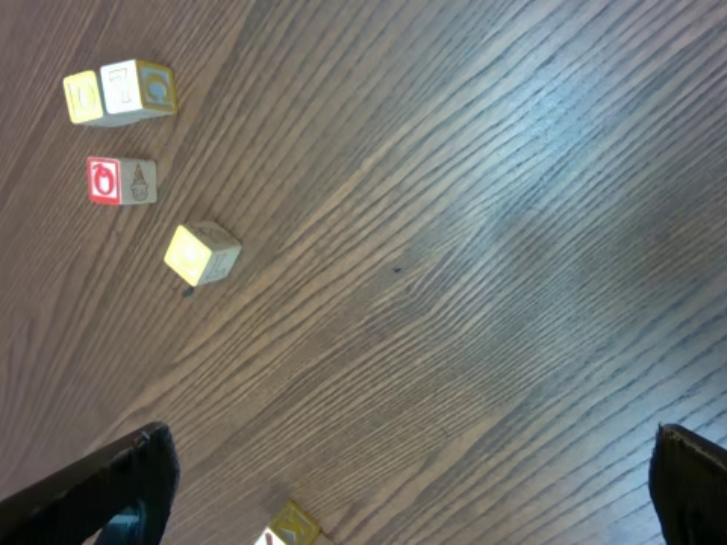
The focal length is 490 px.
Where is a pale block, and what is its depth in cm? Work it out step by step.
Position in the image: (137, 80)
Endpoints: (103, 94), (173, 84)
Apparent span = √((173 - 103)² + (94 - 84)²) = 71 px
Physical span ≈ 4.3 cm
Depth = focal length × physical span / apparent span = 490 × 4.3 / 71 = 29.7 cm
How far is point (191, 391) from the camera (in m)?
0.376
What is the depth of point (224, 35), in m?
0.309
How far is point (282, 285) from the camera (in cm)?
32.8
